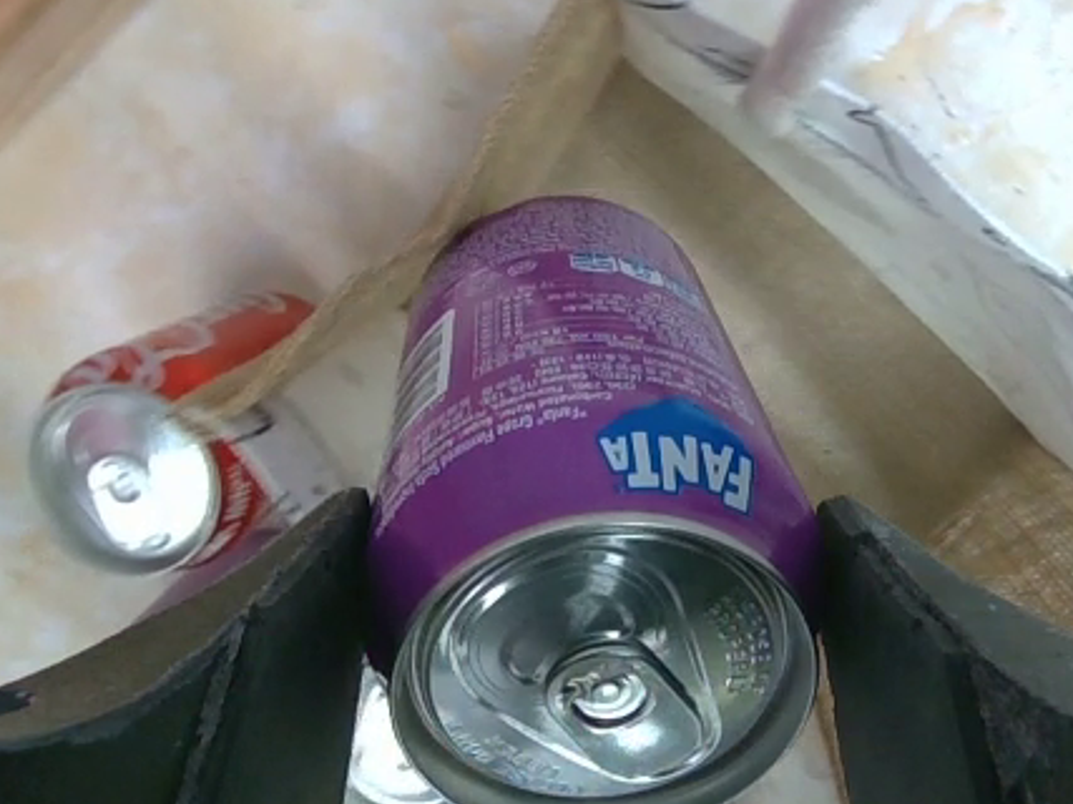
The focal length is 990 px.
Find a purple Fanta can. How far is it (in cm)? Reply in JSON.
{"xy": [596, 526], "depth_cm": 11.3}
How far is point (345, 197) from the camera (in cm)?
34.8
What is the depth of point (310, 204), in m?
0.350
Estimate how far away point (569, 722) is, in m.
0.124
